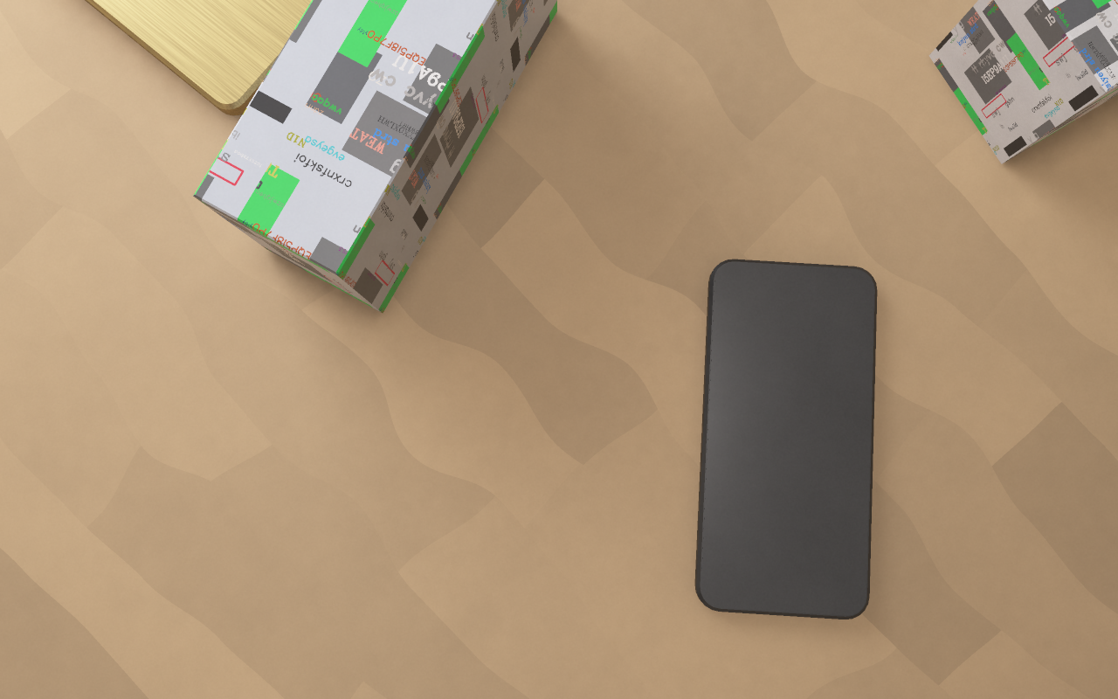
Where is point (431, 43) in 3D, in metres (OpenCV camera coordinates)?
(-0.049, -0.118, 0.380)

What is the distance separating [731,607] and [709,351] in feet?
0.377

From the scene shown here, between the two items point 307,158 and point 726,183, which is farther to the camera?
point 726,183

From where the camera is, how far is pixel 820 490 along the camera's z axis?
446mm

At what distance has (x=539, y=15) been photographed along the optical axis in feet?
1.485

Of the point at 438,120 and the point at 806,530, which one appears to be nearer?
the point at 438,120

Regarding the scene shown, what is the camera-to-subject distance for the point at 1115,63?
0.381m

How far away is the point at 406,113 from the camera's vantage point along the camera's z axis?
1.237ft

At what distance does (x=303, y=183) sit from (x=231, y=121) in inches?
5.03

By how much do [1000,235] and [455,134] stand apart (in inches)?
10.22

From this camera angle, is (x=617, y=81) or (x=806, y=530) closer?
(x=806, y=530)

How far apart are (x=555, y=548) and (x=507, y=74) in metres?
0.218

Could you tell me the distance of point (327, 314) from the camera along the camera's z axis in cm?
46.5

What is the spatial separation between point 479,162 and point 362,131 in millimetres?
104

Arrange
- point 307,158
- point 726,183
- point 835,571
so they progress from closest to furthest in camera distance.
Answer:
point 307,158, point 835,571, point 726,183

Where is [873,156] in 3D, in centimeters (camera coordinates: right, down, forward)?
(15.0, -9.2, 47.2)

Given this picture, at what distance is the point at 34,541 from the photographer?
17.86 inches

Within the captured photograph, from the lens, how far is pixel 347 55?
380mm

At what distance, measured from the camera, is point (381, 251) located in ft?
1.342

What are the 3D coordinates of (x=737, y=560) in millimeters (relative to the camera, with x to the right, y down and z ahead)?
(80, 94, 443)

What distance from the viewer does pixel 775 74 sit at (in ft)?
1.566

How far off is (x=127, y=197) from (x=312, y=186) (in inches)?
5.89

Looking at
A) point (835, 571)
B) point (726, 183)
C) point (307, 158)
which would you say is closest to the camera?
point (307, 158)
